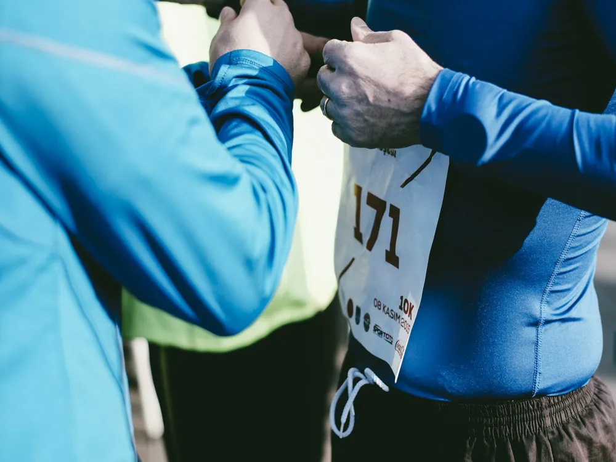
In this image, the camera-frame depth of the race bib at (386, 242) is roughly 28.0 inches.
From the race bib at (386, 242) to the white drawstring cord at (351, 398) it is 5.7 inches.
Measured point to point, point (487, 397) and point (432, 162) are 7.4 inches apart.
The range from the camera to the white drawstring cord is 29.7 inches.
